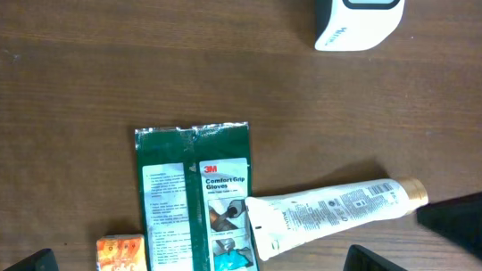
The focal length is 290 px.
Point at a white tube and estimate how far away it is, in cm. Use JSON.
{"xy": [296, 217], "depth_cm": 35.0}
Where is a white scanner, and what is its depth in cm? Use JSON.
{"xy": [356, 22], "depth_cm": 33.7}
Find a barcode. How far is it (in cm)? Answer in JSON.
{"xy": [379, 188], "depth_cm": 35.4}
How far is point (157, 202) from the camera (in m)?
0.349
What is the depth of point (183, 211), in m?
0.348
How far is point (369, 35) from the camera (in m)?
0.356
